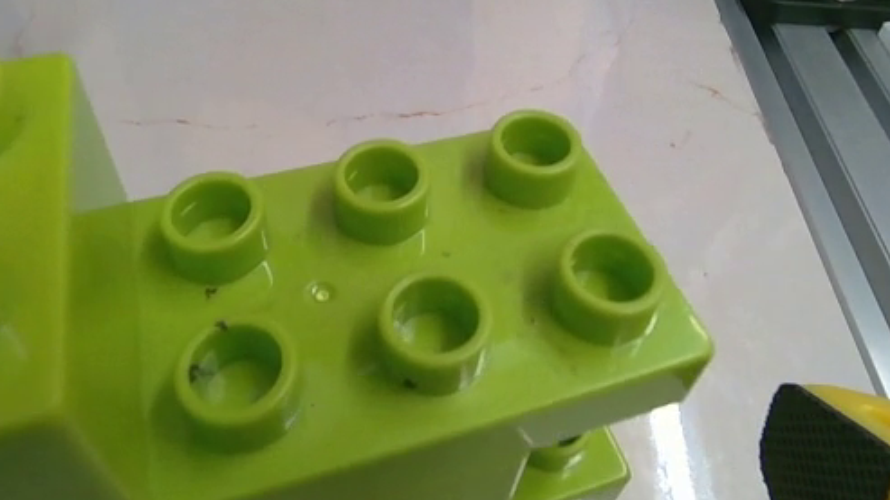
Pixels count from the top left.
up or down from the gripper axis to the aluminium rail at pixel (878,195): down
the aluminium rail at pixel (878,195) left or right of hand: right
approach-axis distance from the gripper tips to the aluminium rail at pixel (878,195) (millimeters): 128
